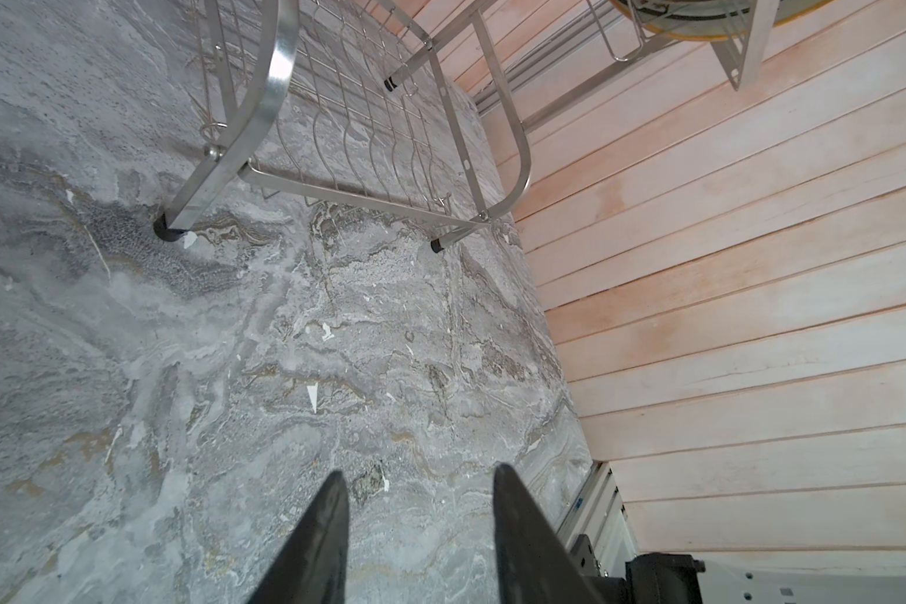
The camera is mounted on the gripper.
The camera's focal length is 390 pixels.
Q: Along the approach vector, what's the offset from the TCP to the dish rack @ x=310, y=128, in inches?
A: 13.1
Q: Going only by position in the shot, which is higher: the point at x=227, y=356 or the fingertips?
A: The point at x=227, y=356.
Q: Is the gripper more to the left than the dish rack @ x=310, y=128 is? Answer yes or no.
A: No.
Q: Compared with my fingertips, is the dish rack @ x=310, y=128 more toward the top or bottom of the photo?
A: Top.
